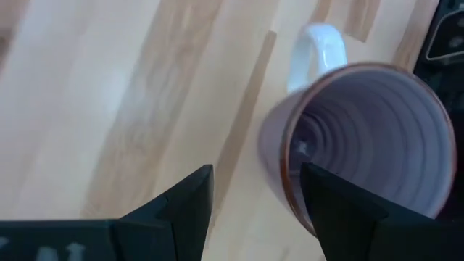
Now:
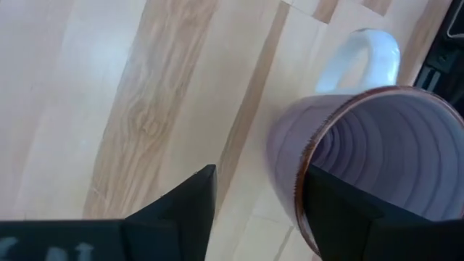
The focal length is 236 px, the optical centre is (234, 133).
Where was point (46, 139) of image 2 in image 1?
[50, 154]
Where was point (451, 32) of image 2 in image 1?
[429, 56]
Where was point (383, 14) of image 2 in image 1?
[363, 41]
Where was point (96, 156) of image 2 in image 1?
[94, 171]
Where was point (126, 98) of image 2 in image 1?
[126, 116]
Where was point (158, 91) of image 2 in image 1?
[155, 110]
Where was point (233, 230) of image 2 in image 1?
[226, 251]
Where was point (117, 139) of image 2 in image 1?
[115, 154]
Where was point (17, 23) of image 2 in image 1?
[37, 52]
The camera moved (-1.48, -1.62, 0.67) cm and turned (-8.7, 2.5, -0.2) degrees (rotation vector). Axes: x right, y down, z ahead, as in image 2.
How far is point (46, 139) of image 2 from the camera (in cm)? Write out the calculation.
In image 1: (50, 154)
Lens distortion: small
With the camera's turn undone = (50, 154) rotated by (8.7, -2.5, 0.2) degrees = (33, 118)
Parallax in y = 118 − 139 = -21 px
Pixels from centre = 118 − 133 = -15 px
Depth = (focal length × move down − pixels from centre × move ahead) ÷ parallax = (236 × (-1.62) − (-15) × 0.67) ÷ (-21) = (-382.32 − (-10.05)) ÷ (-21) = -372.27 ÷ (-21) = 17.7 cm
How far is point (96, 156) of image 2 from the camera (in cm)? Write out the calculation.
In image 1: (94, 171)
Lens distortion: small
With the camera's turn undone = (94, 171) rotated by (8.7, -2.5, 0.2) degrees = (82, 135)
Parallax in y = 135 − 156 = -21 px
Pixels from centre = 135 − 133 = 2 px
Depth = (focal length × move down − pixels from centre × move ahead) ÷ parallax = (236 × (-1.62) − 2 × 0.67) ÷ (-21) = (-382.32 − 1.34) ÷ (-21) = -383.66 ÷ (-21) = 18.3 cm
